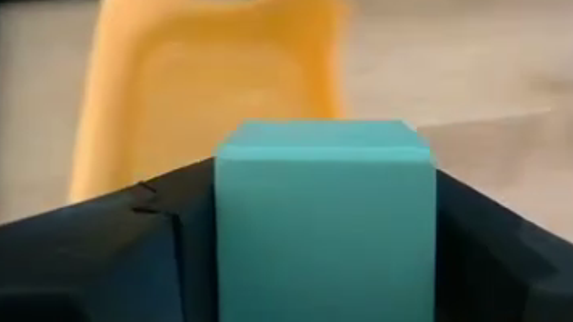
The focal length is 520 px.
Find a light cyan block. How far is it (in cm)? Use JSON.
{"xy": [322, 197], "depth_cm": 7.6}
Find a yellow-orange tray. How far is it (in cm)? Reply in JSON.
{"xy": [206, 60], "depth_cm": 26.8}
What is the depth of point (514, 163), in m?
0.268
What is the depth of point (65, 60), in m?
0.266
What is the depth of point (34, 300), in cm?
3.5
